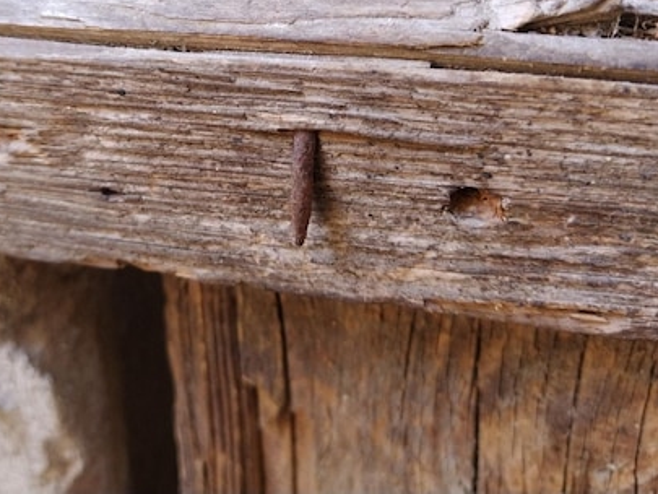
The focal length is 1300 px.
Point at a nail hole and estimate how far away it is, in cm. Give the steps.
Location: (476, 205)
Edges: (449, 202), (504, 212)
Size in the image = sqrt((504 - 449)**2 + (212 - 202)**2) = 56 px
Actual size ~ 1.6 cm
Depth = focal length * actual size / size in the image = 1300 * 1.6 / 56 = 37.1 cm
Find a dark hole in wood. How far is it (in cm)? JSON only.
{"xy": [623, 26], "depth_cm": 34.0}
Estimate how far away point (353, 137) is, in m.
0.355
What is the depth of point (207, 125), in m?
0.363
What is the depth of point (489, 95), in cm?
34.0
